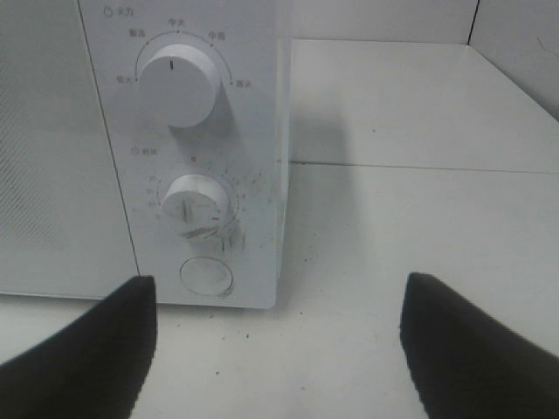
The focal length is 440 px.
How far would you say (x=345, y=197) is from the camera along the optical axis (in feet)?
1.533

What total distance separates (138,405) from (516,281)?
30.4 cm

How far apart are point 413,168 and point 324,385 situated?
1.039 feet

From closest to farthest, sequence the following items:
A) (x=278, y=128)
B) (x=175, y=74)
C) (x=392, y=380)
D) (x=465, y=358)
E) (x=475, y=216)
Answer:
(x=465, y=358) < (x=175, y=74) < (x=278, y=128) < (x=392, y=380) < (x=475, y=216)

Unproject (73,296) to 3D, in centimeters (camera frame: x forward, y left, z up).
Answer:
(31.5, 14.7, -7.4)

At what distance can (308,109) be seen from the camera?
0.672 meters

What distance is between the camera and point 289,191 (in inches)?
18.64

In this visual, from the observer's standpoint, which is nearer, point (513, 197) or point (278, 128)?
point (278, 128)

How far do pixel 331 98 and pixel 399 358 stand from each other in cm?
49.9

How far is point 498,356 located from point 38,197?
269 mm

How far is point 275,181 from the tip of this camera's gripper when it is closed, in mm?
138

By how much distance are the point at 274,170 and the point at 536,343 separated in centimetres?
22.9

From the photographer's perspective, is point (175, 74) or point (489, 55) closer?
point (175, 74)

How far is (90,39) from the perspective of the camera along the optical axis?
0.704ft

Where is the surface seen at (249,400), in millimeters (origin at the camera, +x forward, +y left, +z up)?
(269, 18, -127)

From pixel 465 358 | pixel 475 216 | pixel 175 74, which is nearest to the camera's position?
pixel 465 358

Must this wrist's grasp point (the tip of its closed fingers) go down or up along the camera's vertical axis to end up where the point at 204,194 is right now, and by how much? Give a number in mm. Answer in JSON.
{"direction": "up", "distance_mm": 31}

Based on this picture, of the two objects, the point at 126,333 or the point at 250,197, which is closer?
the point at 126,333

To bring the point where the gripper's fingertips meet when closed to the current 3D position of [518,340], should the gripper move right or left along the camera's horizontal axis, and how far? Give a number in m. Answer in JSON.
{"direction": "right", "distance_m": 0.046}

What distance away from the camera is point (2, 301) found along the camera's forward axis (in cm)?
33.2

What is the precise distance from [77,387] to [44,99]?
0.658 ft

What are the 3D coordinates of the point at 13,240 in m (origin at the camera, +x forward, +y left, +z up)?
(0.290, 0.175, -0.031)

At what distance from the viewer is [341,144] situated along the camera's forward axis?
22.62 inches

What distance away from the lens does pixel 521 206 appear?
462 millimetres

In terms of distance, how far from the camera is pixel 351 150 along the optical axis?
56.1 centimetres

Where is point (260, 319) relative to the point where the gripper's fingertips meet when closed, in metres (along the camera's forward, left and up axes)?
(0.202, 0.014, -0.063)

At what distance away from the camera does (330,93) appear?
0.734 meters
